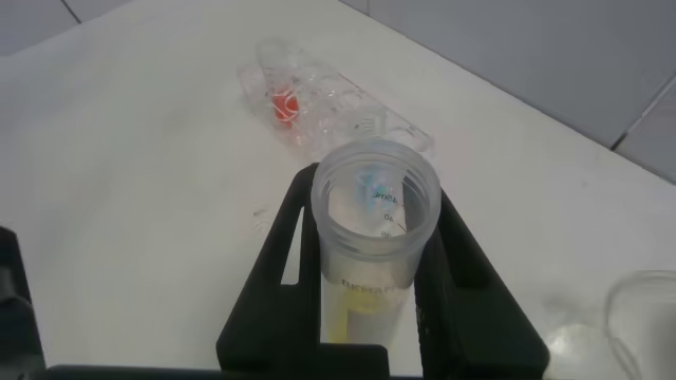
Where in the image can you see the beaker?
(644, 316)

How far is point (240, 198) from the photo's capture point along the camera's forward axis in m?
0.397

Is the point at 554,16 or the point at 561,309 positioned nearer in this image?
the point at 561,309

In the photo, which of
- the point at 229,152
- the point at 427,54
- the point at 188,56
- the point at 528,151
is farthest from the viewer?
the point at 188,56

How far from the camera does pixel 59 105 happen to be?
554 millimetres

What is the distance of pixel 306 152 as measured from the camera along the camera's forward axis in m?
0.419

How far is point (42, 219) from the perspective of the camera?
1.378 feet

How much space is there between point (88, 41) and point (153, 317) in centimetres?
61.1

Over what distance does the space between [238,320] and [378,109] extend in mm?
407

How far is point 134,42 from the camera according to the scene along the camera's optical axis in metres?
0.636

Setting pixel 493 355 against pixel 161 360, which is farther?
pixel 161 360

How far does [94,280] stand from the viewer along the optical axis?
1.187ft

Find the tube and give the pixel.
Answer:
(376, 211)

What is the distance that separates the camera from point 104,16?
0.690 metres

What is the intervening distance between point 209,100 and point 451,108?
346 millimetres

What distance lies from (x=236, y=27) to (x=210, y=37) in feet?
0.160

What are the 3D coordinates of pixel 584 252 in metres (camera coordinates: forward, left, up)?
(0.314, -0.230, -0.055)

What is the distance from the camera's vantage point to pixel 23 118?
0.544 meters

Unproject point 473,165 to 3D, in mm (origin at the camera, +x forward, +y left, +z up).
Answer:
(382, -154, 32)
